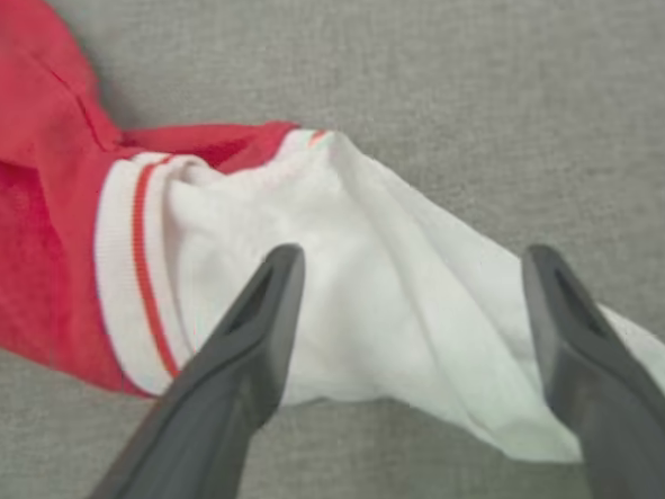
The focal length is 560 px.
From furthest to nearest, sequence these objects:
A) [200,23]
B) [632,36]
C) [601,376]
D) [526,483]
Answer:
[200,23], [632,36], [526,483], [601,376]

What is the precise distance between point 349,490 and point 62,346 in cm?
8.1

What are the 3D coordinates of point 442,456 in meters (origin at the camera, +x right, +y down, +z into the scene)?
(0.027, 0.051, 0.134)

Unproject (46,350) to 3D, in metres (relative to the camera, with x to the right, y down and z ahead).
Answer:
(-0.072, 0.026, 0.150)

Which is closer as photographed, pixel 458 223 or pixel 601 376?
pixel 601 376

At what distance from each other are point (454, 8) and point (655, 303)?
0.118 meters

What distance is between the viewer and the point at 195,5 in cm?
22.0

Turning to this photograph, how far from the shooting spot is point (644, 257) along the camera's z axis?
134mm

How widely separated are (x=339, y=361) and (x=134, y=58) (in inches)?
5.91

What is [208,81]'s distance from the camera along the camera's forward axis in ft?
0.652

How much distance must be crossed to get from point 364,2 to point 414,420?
14.4cm

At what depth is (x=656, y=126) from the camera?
5.76 inches

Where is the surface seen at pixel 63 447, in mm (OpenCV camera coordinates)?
(-74, 55, 164)

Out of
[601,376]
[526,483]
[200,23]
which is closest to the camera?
[601,376]

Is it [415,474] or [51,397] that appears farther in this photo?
[51,397]

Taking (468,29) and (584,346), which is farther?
(468,29)

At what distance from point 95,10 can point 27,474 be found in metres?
0.177

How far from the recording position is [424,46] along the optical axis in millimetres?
180

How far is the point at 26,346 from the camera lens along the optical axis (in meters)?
0.160

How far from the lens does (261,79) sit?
0.631ft

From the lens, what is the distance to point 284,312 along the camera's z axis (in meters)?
0.094

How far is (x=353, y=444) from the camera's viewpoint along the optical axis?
14.2 centimetres

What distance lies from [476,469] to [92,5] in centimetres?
23.3
